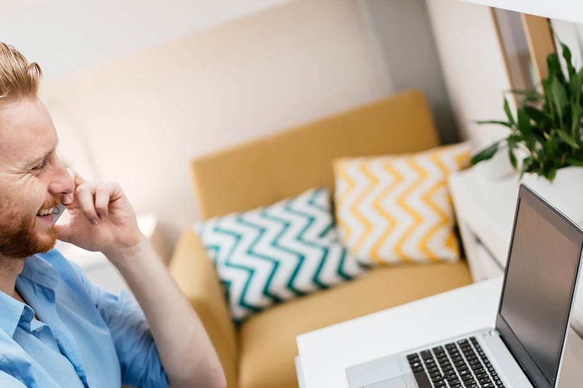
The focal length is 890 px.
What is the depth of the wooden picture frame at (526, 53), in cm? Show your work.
Opposite edges: (506, 9), (527, 89)
Physical size ≈ 19.0 cm
Size in the image = √((527 − 506)² + (89 − 9)²) = 83 px
Depth = focal length × physical size / size in the image = 890 × 19.0 / 83 = 203.7 cm
